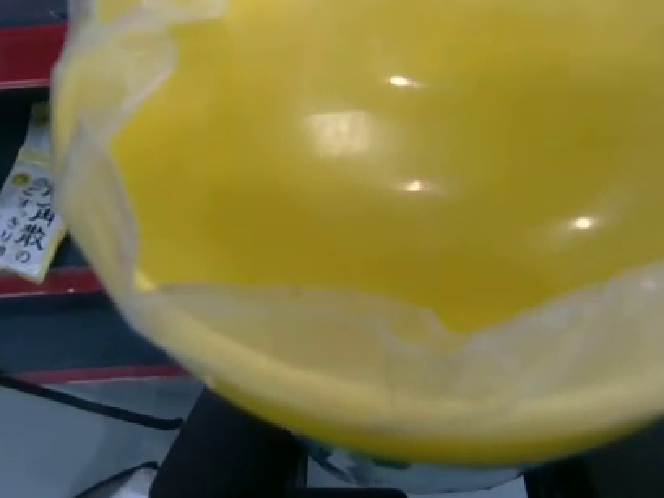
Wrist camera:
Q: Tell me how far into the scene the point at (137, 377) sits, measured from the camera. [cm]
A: 115.5
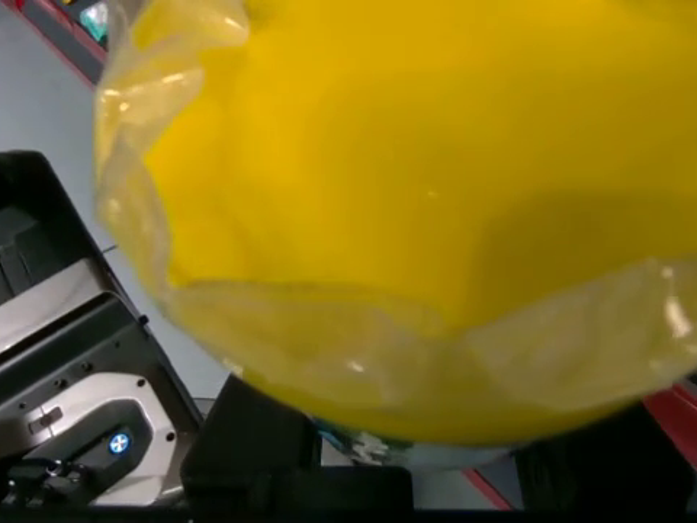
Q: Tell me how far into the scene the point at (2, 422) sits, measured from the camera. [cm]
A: 43.9
